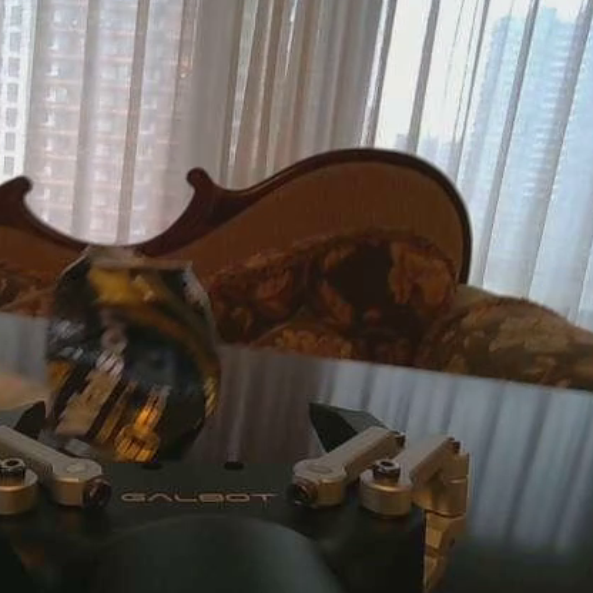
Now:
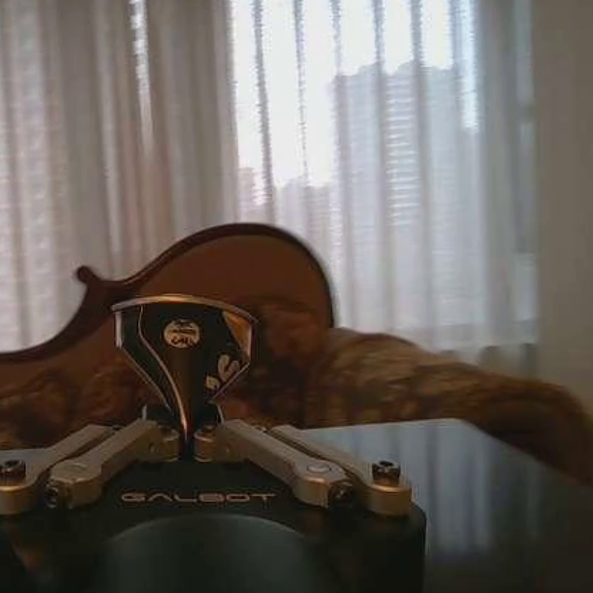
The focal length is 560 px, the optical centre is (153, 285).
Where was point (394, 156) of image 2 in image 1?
[581, 100]
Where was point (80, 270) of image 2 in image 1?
[192, 173]
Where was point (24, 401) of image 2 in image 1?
hidden
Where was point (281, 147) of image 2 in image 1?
[443, 71]
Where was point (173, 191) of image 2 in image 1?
[306, 104]
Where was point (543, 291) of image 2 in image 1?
out of view
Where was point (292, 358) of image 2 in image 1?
[413, 306]
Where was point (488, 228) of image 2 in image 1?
out of view
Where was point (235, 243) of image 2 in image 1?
[372, 168]
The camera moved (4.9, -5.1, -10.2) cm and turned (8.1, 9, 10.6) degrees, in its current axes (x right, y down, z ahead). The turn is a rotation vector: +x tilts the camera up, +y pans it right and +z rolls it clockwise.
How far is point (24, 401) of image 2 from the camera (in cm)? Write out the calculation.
Match in image 1: hidden, so can't triangulate
Estimated depth: about 156.9 cm
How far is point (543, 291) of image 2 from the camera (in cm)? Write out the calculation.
Match in image 1: out of view, so can't triangulate
Estimated depth: about 192.8 cm
